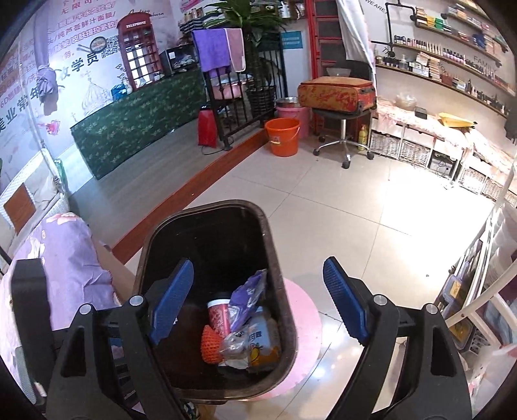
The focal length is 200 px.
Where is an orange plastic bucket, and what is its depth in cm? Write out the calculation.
Location: (283, 136)
Edges: (268, 137), (299, 137)
Apparent size = 299 - 268 = 31 px
True size ≈ 24.6 cm
Distance = focal length · true size / apparent size = 200 · 24.6 / 31 = 158.7 cm
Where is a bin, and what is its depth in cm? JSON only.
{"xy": [155, 239], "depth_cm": 30.9}
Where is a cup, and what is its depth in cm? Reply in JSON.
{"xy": [220, 317], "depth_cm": 40.1}
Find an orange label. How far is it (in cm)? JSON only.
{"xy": [263, 342], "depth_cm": 29.9}
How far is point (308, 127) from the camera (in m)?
1.807
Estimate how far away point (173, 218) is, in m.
0.336
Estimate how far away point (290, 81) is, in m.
1.847
